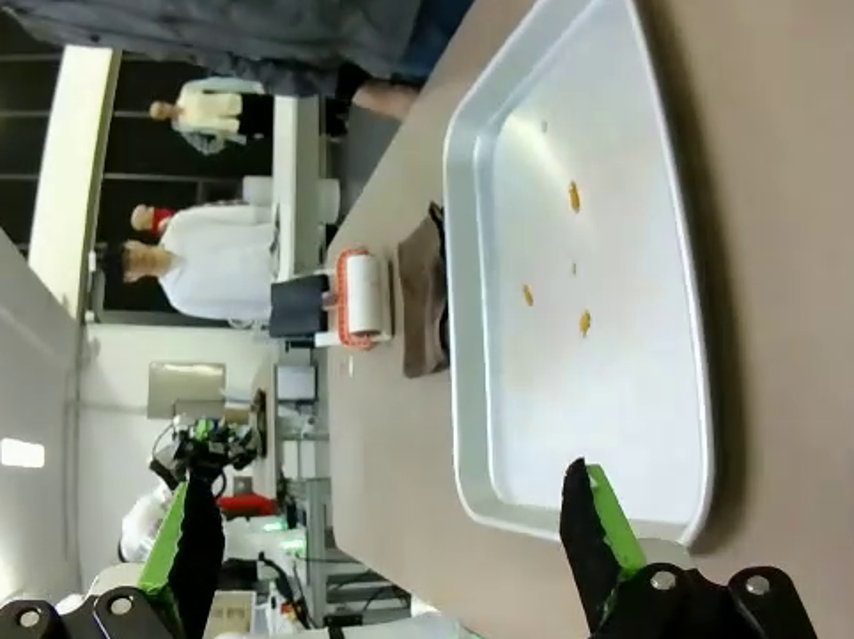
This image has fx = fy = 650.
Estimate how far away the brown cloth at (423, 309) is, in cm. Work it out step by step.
Actual span ≈ 16.6 cm
Opposite edges: (419, 226), (427, 374)
Span in the image = √((427 - 419)² + (374 - 226)²) = 148 px
Depth = focal length · actual span / span in the image = 650 · 16.6 / 148 = 72.9 cm
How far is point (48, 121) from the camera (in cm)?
563.6
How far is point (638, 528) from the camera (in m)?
0.32
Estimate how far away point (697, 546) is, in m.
0.28
